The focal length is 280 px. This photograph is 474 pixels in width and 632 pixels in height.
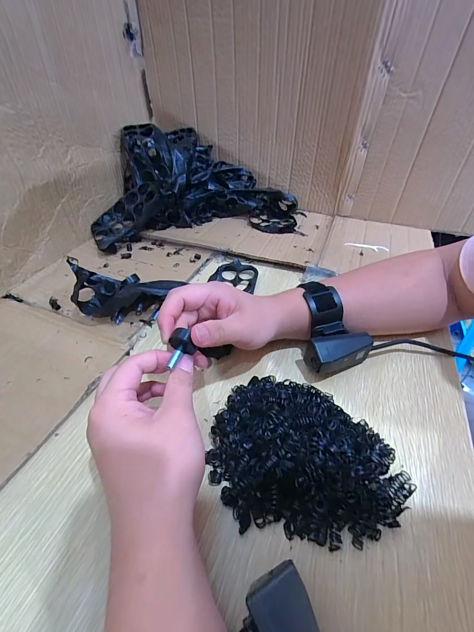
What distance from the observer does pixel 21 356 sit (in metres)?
0.324

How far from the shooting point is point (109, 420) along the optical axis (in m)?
0.179

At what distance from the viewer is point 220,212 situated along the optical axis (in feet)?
1.865

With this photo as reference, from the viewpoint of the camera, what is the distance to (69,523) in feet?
0.696

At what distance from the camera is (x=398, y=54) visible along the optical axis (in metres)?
0.403

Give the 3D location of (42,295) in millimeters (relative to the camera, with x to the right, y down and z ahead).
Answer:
(-284, -30, 411)

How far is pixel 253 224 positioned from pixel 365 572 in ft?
1.664

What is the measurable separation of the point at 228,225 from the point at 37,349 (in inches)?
15.09

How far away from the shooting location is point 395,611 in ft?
0.573

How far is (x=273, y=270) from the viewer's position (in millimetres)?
459

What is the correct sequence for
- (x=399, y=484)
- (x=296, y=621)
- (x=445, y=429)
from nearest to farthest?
(x=296, y=621)
(x=399, y=484)
(x=445, y=429)

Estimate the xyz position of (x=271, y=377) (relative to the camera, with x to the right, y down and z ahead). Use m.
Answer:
(0.036, 0.065, 0.299)

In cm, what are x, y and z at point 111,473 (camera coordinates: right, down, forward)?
(-7.4, 9.3, 16.8)

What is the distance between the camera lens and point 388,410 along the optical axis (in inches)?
10.76

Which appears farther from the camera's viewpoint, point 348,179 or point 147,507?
point 348,179

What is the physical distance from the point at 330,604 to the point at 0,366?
368mm

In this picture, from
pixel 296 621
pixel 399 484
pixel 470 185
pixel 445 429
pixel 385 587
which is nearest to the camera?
pixel 296 621

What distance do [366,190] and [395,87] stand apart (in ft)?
0.510

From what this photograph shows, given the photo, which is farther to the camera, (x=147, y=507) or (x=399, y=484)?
(x=399, y=484)

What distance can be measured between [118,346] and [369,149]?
51.8 cm

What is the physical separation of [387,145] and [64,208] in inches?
21.81

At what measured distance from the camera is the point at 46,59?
15.33 inches
